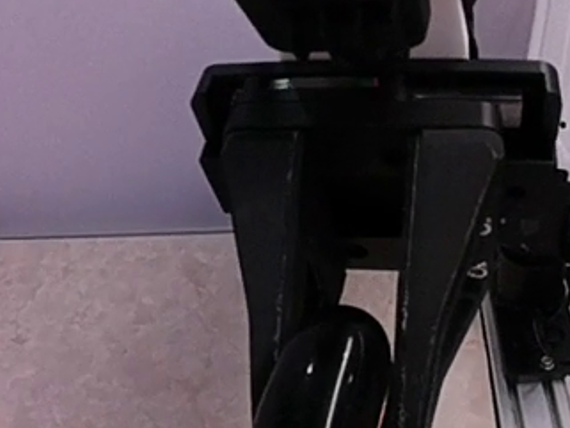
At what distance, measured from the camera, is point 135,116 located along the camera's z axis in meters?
0.74

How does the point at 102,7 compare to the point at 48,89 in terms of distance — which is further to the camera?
the point at 48,89

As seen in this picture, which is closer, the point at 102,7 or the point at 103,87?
the point at 102,7

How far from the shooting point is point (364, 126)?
149mm

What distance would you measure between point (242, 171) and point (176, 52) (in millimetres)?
572

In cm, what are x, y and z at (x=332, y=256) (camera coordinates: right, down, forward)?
(1.4, 1.2, 17.8)

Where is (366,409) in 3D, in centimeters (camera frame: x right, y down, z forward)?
(1.5, 3.7, 11.4)

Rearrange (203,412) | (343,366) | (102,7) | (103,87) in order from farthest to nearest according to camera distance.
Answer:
1. (103,87)
2. (102,7)
3. (203,412)
4. (343,366)

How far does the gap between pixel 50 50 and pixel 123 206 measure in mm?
225

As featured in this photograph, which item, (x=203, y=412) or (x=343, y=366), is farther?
(x=203, y=412)

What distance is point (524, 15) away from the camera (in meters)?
0.59

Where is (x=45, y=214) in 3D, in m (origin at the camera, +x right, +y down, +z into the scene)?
(-0.338, 0.000, 0.843)

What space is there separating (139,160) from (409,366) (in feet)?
2.25

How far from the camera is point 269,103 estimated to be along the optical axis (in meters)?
0.16

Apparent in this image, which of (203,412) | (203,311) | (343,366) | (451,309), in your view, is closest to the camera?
(343,366)

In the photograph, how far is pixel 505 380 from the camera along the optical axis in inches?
19.13

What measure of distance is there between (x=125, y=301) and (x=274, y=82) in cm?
52.6

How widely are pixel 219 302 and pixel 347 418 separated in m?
0.53

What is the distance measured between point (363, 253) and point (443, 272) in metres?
0.06

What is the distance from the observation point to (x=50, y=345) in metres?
0.61

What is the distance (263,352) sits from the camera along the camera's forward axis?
0.14 metres

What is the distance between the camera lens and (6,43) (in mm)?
707

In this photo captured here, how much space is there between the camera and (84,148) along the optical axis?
2.540 ft
